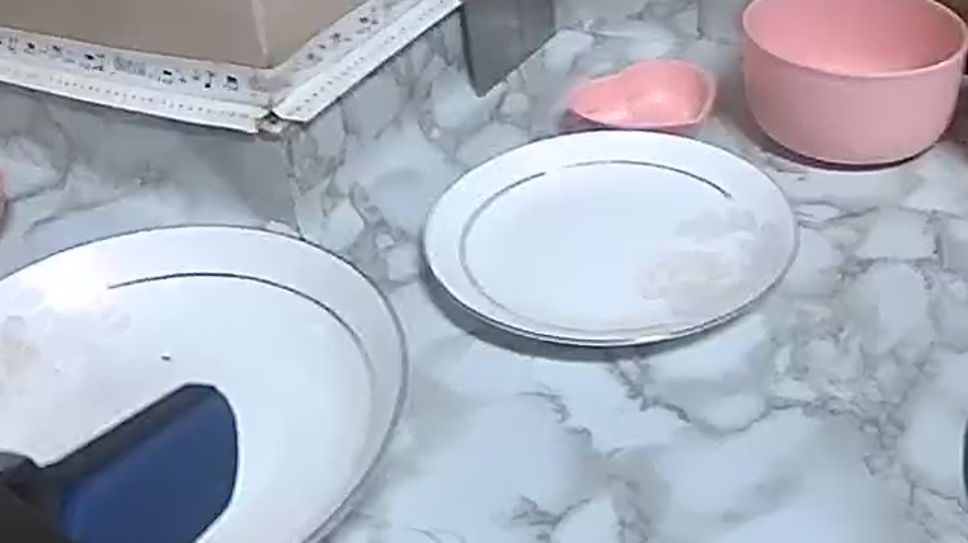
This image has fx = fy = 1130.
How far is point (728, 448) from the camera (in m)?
0.376
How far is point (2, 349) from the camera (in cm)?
39.4
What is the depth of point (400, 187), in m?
0.534
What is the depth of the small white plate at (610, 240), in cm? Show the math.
True span ≈ 15.8 cm
Edges: (422, 242), (799, 242)
Span in the image = 799 - 422 = 377 px
Distance = focal length * true span / span in the image = 1130 * 15.8 / 377 = 47.4 cm
